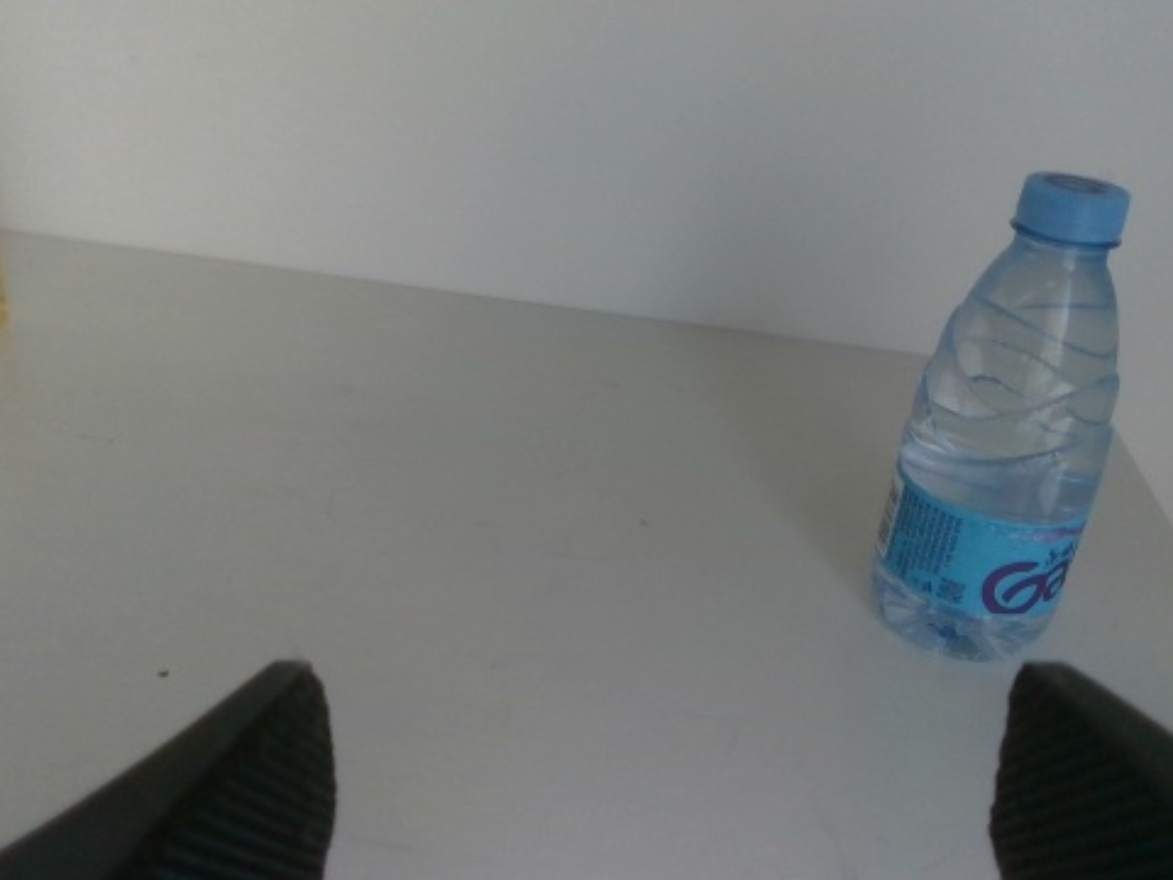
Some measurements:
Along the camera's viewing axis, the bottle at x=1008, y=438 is 13.6 inches out.
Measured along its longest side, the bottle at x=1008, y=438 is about 6.4 inches.
